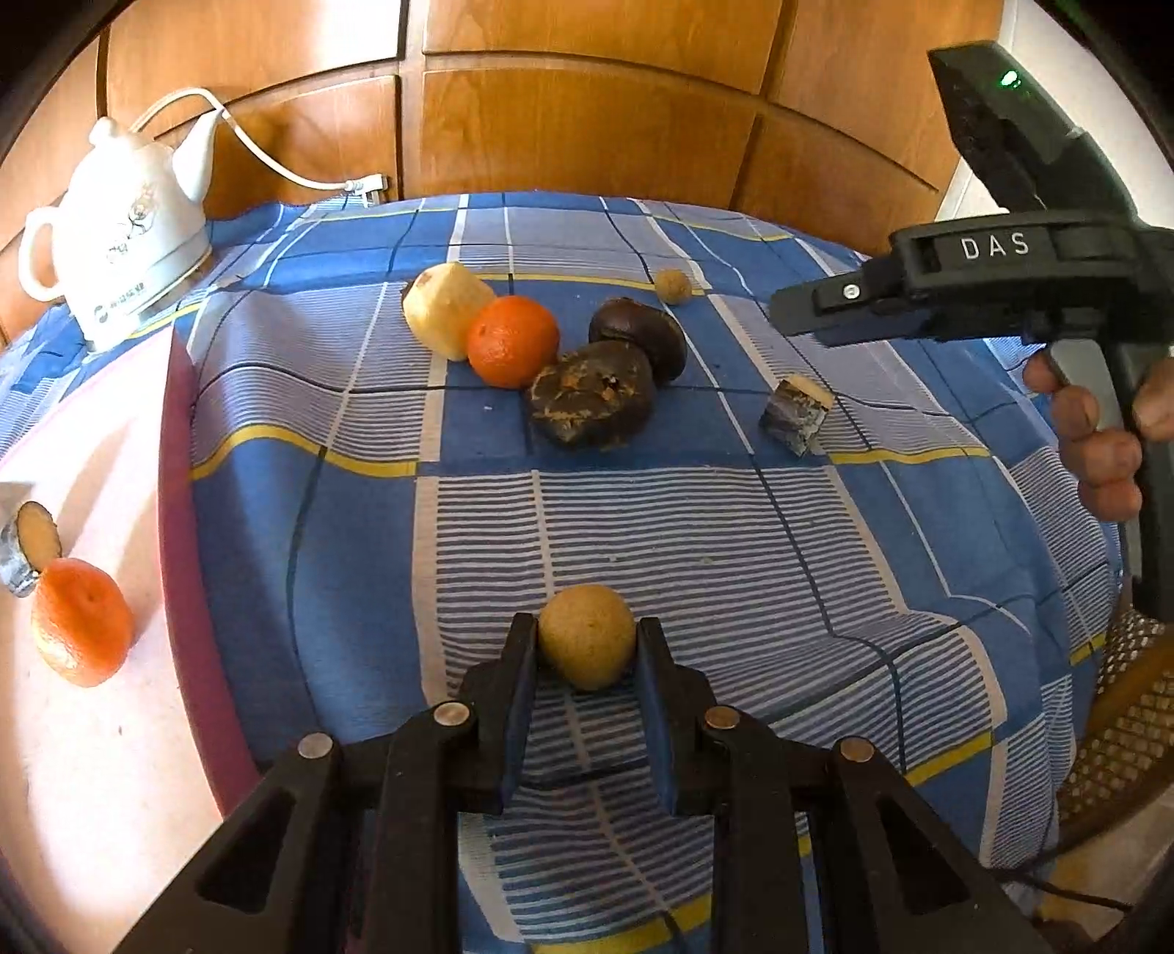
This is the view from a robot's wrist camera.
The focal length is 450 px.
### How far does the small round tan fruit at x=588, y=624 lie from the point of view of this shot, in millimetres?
106 millimetres.

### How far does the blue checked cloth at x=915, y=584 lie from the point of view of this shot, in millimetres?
153 millimetres.

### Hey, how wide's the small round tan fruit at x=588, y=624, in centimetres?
2.5 centimetres.

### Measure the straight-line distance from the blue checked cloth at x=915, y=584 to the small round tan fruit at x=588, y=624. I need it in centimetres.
14.8 centimetres.

